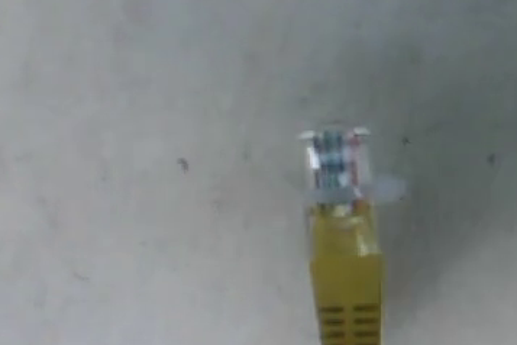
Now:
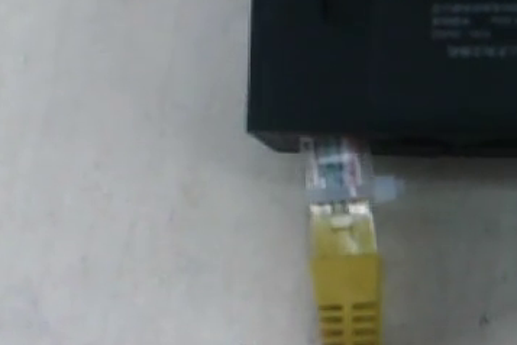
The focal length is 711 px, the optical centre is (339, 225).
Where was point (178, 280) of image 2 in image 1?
[116, 92]
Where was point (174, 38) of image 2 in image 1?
out of view
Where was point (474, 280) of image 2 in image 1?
[396, 101]
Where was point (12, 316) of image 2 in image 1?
out of view
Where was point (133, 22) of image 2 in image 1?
out of view
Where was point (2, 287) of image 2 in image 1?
out of view
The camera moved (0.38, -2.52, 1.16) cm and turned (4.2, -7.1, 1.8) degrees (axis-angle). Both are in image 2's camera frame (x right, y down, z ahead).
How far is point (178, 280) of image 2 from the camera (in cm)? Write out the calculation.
Match in image 1: (116, 92)
Lens distortion: small
With the camera's turn undone = (116, 92) rotated by (-4.2, 7.1, -1.8) degrees = (208, 154)
Disparity in y = 154 - 280 = -126 px
Pixels from centre = 154 - 225 = -71 px
Depth = (focal length * move down - pixels from centre * move ahead) / disparity = (711 * (-2.52) - (-71) * 1.16) / (-126) = (-1791.72 - (-82.36)) / (-126) = -1709.36 / (-126) = 13.6 cm
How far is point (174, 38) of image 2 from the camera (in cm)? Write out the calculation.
Match in image 1: out of view, so can't triangulate
Estimated depth ≈ 13.8 cm
